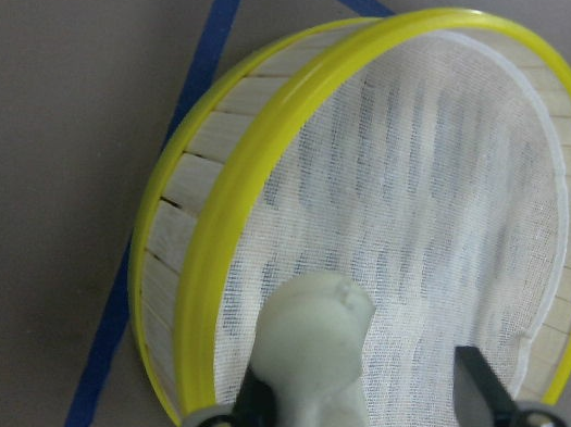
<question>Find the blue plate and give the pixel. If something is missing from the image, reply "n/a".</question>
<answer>n/a</answer>
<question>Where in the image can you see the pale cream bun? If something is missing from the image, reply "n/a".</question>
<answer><313, 355></answer>
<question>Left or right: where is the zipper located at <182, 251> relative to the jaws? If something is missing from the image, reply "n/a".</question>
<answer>n/a</answer>
